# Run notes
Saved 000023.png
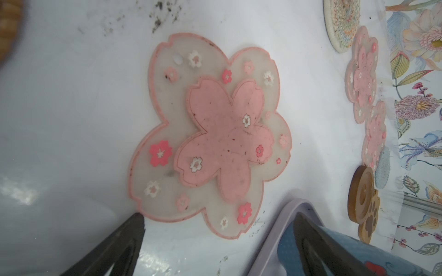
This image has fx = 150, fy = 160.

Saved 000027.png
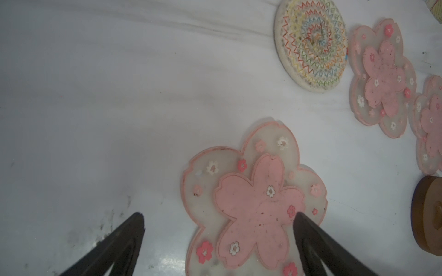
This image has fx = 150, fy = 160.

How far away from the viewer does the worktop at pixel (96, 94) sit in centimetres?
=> 10.8cm
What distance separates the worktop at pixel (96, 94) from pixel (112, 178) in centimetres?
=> 5.6cm
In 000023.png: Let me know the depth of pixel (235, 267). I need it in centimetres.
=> 14.6cm
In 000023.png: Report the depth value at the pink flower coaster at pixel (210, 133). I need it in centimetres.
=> 12.0cm
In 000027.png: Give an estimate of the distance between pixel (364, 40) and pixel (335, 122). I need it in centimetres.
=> 11.4cm
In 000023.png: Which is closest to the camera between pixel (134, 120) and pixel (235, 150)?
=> pixel (134, 120)
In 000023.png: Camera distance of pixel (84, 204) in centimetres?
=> 8.2cm
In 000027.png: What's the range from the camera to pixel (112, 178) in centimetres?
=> 11.0cm
